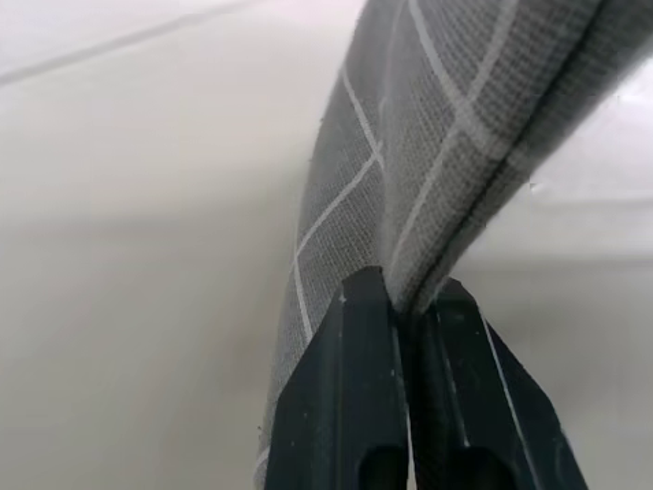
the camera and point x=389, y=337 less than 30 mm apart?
No.

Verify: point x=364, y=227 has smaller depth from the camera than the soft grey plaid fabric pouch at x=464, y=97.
No.

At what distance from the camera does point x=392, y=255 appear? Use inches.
3.0 in.

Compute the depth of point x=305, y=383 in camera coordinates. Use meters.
0.064 m.

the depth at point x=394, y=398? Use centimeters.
6.1 cm.

